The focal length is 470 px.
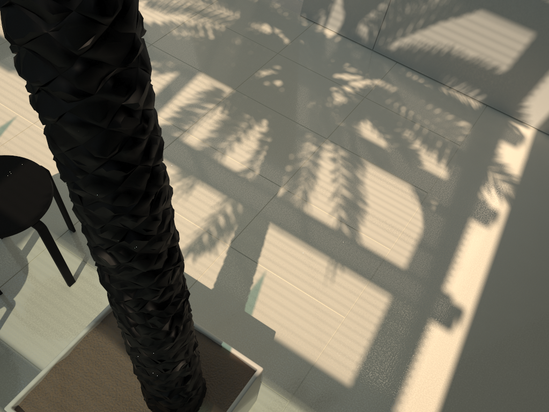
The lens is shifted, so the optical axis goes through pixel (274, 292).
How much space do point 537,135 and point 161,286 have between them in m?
5.09

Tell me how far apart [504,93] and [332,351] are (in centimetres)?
361

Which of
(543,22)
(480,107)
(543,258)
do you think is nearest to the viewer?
(543,258)

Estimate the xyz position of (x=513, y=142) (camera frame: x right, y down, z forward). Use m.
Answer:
(2.52, -1.58, 4.92)

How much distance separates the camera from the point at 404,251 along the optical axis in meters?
4.08

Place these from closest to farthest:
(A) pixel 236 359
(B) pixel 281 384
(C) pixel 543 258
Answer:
(A) pixel 236 359
(B) pixel 281 384
(C) pixel 543 258

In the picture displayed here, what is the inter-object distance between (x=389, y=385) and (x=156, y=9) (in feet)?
16.4

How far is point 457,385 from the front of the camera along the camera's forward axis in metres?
3.50

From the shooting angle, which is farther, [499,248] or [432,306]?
[499,248]

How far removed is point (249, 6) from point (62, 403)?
17.1ft

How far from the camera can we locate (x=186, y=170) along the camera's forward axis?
4.29 meters

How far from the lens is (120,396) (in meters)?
2.60

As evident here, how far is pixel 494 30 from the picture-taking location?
4.75 meters

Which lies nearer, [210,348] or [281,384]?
[210,348]

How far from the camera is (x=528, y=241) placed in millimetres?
4274

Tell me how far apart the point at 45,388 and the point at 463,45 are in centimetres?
514

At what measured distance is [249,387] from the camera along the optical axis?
2673 millimetres

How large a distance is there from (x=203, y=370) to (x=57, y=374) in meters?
0.81

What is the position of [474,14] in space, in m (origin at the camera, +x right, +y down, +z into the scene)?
(2.04, -2.83, 4.76)

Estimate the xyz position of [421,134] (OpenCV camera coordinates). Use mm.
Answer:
(1521, -1644, 4848)

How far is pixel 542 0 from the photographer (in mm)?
4421

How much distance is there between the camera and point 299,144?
4.60 meters

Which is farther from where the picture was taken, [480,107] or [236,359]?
[480,107]
